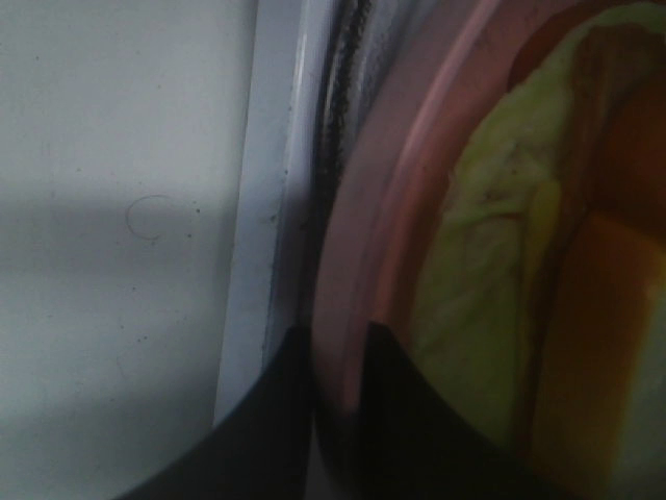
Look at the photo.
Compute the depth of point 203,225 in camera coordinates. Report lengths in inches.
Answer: 6.5 inches or so.
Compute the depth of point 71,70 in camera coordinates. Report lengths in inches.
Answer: 5.6 inches or so.
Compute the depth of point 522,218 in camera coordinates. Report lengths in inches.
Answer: 5.5 inches or so.
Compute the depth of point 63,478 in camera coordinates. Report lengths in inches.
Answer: 6.3 inches or so.
